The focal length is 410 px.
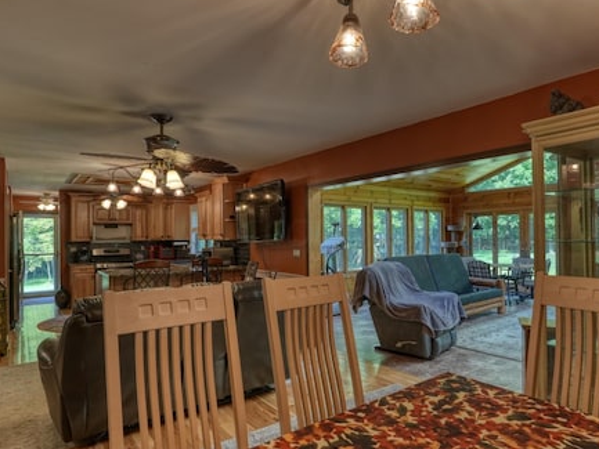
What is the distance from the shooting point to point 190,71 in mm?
2684

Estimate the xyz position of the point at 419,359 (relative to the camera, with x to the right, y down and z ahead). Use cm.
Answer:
(126, 141, 414)

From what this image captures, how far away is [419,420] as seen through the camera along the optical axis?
3.78 ft

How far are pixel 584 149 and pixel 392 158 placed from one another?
1.96m

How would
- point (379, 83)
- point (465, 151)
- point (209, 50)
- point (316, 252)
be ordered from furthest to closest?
point (316, 252) > point (465, 151) > point (379, 83) > point (209, 50)

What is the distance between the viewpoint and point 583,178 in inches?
94.4

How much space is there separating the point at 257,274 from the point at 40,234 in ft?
21.6

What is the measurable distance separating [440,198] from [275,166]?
205 inches

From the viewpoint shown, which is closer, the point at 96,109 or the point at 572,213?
the point at 572,213

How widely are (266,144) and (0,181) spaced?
11.2 feet

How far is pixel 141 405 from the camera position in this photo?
119 centimetres

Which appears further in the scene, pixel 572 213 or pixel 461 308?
pixel 461 308

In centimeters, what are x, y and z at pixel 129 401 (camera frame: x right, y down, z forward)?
(-109, 115, 272)

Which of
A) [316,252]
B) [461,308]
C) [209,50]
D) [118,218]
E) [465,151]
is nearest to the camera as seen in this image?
[209,50]

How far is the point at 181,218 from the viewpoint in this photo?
30.0 feet

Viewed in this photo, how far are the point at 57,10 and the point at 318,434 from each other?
2135 mm

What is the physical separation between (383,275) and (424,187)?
5.16 meters

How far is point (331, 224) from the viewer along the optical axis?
25.7 ft

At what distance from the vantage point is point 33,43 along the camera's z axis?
2.32 m

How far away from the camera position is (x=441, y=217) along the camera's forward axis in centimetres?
983

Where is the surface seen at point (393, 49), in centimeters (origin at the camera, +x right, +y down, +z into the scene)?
(55, -101, 234)

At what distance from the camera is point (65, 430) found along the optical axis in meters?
2.58

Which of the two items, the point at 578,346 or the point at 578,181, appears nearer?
the point at 578,346
